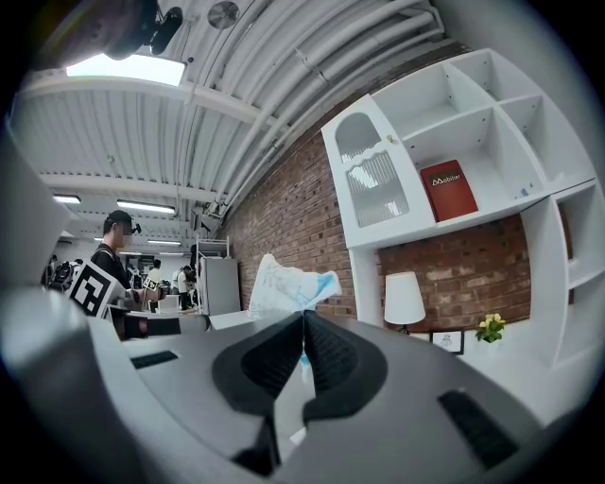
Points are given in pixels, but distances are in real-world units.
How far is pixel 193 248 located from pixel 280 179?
7.120 ft

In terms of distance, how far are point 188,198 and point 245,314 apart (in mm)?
2561

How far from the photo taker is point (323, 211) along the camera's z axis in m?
1.054

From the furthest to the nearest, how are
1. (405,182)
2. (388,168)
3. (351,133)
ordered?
(351,133)
(388,168)
(405,182)

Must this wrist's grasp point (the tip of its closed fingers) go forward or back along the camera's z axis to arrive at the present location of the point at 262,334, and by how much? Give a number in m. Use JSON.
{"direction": "back", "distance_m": 0.039}

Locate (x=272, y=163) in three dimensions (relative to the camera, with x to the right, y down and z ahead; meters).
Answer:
(-0.407, -1.050, 1.752)

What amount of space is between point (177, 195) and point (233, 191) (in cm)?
131.3

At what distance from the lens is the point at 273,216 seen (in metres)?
1.600

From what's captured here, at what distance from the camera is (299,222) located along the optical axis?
4.122 ft

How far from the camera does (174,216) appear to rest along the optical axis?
263.3 cm

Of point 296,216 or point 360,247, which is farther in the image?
point 296,216

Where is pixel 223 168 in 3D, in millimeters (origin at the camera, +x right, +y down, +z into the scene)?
(-1394, -1276, 2161)

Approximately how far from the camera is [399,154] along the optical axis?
385 millimetres

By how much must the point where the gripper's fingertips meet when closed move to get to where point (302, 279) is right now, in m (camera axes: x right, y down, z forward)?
(0.006, -0.020, 0.015)

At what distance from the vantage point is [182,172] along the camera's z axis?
1.955 metres

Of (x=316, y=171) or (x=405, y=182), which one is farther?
(x=316, y=171)

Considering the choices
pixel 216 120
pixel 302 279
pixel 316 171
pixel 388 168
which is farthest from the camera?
pixel 216 120

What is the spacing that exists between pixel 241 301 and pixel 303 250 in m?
1.802

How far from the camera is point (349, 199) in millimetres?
528

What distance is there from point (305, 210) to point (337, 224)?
0.353 m

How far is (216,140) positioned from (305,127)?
1300 mm

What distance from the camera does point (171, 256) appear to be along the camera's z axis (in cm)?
392.6

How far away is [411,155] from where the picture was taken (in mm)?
450

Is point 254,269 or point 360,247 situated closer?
point 360,247

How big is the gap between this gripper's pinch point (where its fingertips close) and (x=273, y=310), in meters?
0.040

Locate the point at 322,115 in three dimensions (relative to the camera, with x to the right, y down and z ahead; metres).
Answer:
(0.191, -1.231, 1.129)

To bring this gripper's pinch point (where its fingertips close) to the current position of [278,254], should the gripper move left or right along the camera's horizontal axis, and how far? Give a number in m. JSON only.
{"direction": "left", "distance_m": 0.253}
